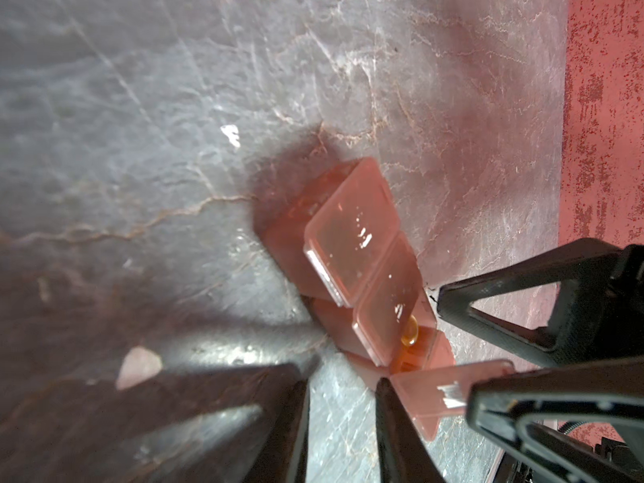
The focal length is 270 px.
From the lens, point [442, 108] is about 157 mm away.
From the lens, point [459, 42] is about 166 mm away.
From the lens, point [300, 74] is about 92 mm away.
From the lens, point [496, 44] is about 209 mm away.
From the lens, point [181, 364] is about 74 mm away.
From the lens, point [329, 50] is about 99 mm away.
